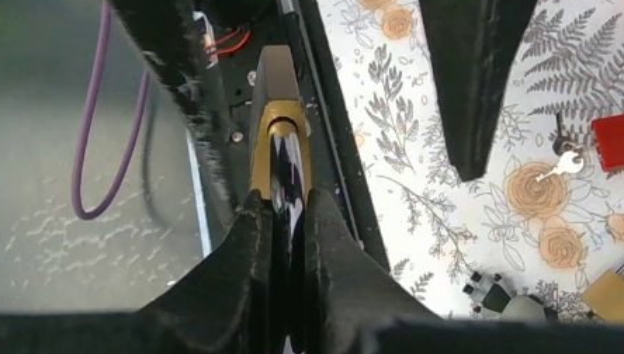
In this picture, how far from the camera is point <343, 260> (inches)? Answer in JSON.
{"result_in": 3.8}

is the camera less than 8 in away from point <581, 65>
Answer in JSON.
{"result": false}

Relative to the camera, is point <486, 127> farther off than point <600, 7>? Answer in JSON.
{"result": false}

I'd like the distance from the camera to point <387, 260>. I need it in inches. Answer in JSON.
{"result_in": 17.9}

